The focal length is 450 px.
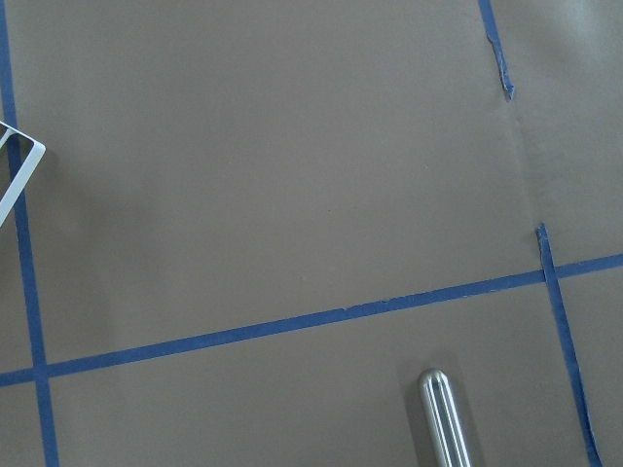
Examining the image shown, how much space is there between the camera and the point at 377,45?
0.378 m

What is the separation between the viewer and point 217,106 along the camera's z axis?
0.368 metres

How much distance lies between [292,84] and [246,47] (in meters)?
0.049

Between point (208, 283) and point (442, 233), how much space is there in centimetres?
18.9

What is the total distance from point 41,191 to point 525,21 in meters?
0.423

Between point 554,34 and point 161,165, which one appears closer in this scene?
point 161,165

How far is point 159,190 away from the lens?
35.9cm

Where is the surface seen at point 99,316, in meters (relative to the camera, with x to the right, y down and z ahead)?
(-0.162, 0.062, 0.346)

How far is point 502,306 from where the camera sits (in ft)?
1.171

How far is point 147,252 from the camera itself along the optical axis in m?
0.353

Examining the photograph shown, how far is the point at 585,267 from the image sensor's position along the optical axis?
1.189 ft

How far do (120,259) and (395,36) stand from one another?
28.9 centimetres

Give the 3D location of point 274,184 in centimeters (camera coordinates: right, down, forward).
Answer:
(-3.0, -4.1, 36.2)

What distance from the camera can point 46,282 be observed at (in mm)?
348

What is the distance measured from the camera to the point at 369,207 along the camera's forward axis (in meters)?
0.363

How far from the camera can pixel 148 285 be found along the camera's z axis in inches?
13.79

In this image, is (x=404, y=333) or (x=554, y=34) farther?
(x=554, y=34)

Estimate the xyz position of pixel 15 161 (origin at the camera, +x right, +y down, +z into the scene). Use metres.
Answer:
(-0.235, -0.060, 0.357)

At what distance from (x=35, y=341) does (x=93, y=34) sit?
249mm

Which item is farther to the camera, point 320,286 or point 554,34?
point 554,34

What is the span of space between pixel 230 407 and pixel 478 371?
192 millimetres
